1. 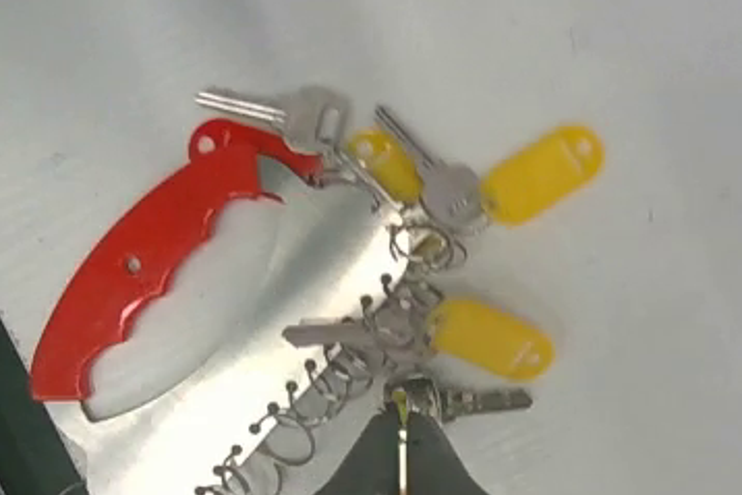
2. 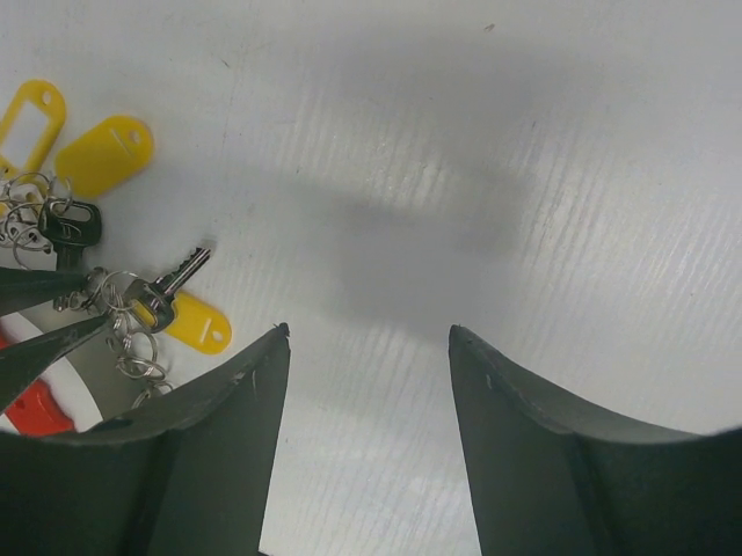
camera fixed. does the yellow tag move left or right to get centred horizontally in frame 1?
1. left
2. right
1
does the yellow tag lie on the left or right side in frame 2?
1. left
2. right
1
